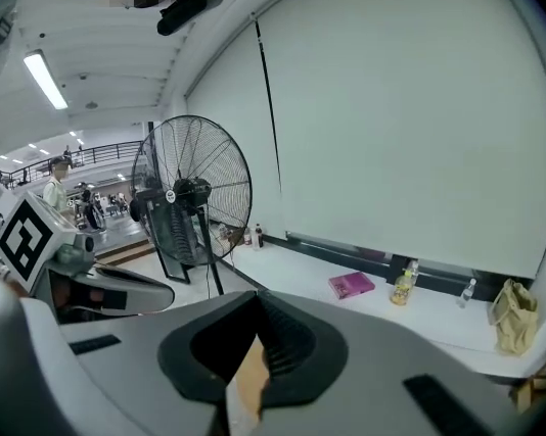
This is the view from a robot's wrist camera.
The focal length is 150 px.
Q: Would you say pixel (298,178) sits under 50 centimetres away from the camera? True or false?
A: False
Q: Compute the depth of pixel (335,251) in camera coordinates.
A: 122.4 centimetres
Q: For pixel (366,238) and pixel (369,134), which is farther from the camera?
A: Pixel (366,238)
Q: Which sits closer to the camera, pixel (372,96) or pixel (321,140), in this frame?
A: Pixel (372,96)
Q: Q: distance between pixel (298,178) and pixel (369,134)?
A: 52.6 centimetres
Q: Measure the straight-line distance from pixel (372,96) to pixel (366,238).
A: 77.5 centimetres
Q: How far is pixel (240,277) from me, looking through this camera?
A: 167.7 centimetres
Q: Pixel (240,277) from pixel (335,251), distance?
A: 106.4 centimetres
